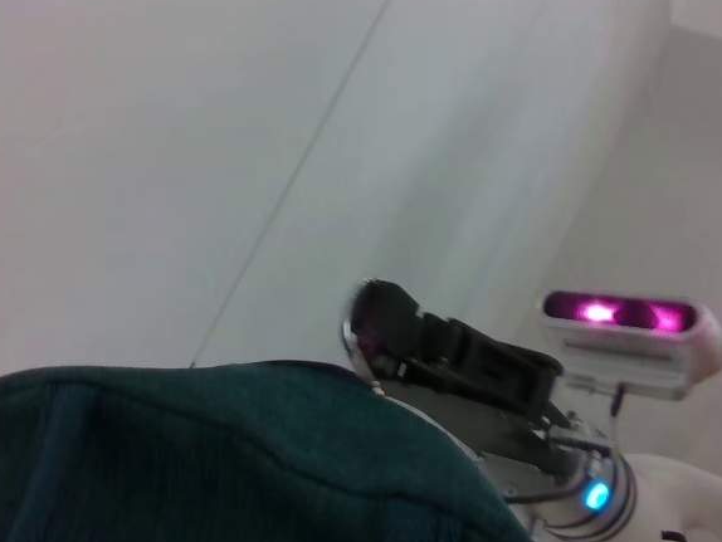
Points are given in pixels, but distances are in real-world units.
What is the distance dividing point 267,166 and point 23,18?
0.842 ft

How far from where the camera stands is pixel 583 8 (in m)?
1.113

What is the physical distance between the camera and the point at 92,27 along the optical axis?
450mm

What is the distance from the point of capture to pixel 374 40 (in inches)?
27.46

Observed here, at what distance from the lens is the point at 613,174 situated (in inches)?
63.05

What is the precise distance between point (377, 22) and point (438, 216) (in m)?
0.344

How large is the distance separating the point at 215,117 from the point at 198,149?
0.088ft

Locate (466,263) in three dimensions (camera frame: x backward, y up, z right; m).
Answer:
(-1.137, 0.011, 0.155)

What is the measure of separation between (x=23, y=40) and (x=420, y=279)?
0.667 meters

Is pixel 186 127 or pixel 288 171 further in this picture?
pixel 288 171

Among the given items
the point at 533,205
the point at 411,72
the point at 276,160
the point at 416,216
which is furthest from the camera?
the point at 533,205

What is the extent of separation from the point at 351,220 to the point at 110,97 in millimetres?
358

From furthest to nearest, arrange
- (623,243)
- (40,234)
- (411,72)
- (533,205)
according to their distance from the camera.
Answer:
(623,243), (533,205), (411,72), (40,234)

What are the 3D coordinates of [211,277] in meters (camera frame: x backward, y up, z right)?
(-0.643, -0.005, -0.126)

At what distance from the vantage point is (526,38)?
0.982m

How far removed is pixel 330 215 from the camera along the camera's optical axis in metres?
0.760

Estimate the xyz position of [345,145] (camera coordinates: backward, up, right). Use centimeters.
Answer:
(-73.0, 12.0, -1.5)

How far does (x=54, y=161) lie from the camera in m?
0.467

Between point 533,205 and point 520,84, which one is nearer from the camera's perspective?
point 520,84

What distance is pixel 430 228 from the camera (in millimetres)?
978

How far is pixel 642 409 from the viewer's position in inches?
58.93

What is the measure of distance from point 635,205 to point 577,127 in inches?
13.10

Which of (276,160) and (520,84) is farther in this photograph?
(520,84)
